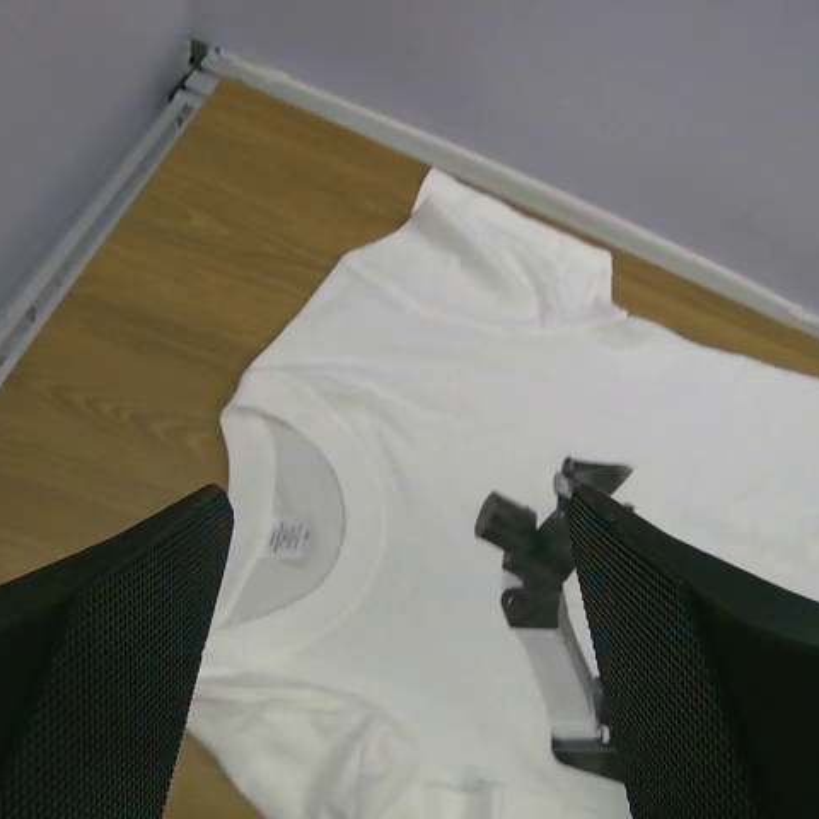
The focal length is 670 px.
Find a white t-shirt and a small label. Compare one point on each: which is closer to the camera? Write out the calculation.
White t-shirt: pixel (463, 354), depth ~ 50.2 cm
Small label: pixel (289, 536), depth ~ 40.8 cm
Compare the depths: 40.8 < 50.2
Closer to the camera: small label
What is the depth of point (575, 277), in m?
0.564
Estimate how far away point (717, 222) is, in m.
0.594
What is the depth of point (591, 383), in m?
0.524
